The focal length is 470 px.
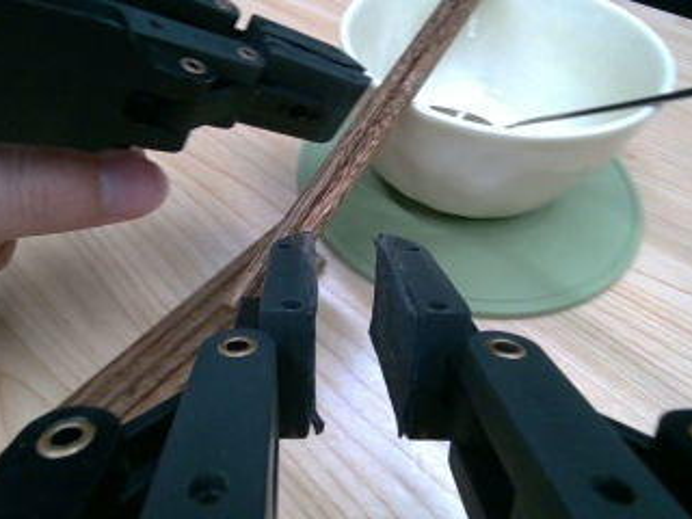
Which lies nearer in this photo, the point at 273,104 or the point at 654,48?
the point at 273,104

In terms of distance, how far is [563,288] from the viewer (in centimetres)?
19.5

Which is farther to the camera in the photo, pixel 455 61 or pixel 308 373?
pixel 455 61

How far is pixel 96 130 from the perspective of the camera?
9.4cm

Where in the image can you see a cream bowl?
(517, 163)

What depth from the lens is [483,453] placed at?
0.072 meters

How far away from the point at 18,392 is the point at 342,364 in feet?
0.379

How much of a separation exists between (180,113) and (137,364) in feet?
0.320

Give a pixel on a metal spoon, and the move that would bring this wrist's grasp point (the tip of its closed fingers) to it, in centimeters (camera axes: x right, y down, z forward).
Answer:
(628, 102), offset (9.4, -5.9, 5.1)

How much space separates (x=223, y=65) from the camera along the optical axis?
0.354 ft

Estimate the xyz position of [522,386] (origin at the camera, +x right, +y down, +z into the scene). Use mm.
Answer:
(24, 17, 65)

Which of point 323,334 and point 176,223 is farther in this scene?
point 176,223

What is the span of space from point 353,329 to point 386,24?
0.139m

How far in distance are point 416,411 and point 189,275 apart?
0.441ft

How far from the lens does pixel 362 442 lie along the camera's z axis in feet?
0.510

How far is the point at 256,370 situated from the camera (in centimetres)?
6.2

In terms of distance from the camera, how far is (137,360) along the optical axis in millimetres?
161

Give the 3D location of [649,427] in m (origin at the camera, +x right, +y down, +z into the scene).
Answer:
(0.102, 0.056, 0.166)

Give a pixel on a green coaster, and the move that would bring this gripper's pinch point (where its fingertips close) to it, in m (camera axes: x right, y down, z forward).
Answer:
(517, 260), offset (0.072, -0.006, 0.089)

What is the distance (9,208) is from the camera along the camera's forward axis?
98 millimetres
